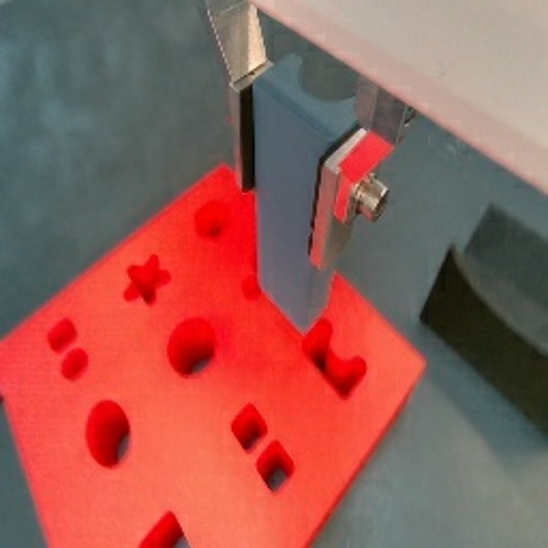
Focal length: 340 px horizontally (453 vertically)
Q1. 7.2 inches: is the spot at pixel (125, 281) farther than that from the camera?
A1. yep

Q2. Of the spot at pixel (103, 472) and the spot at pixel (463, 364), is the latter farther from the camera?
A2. yep

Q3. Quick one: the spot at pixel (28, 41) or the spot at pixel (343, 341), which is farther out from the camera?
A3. The spot at pixel (28, 41) is more distant.

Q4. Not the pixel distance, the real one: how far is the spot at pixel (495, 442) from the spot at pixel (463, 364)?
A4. Around 1.9 inches, point to point.

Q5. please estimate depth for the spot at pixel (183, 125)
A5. Roughly 13.7 inches.

